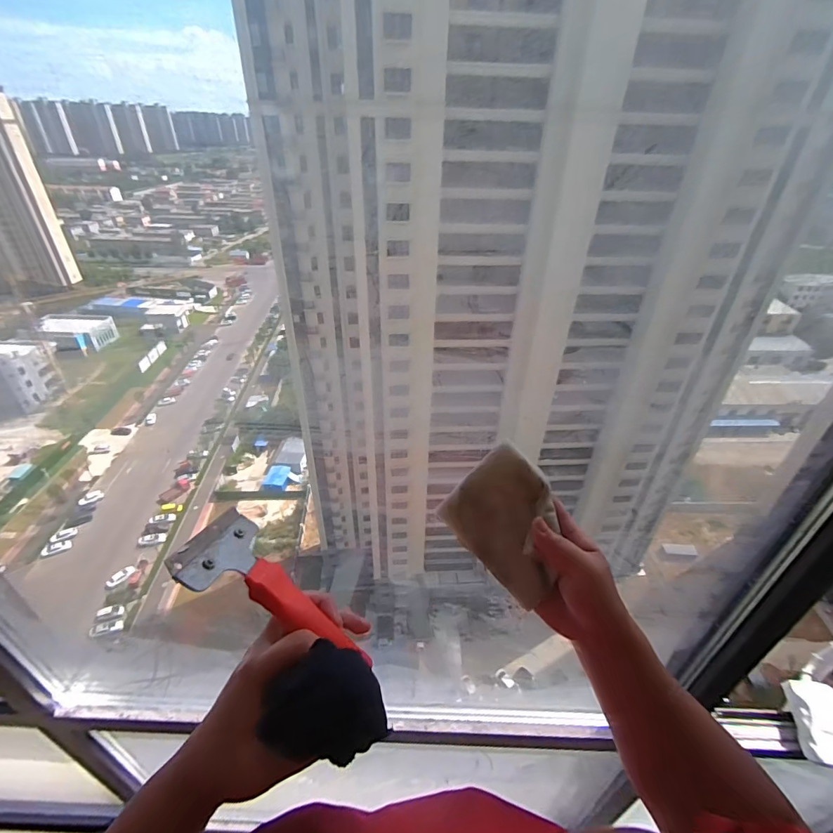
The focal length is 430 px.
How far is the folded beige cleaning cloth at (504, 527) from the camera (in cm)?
37.8
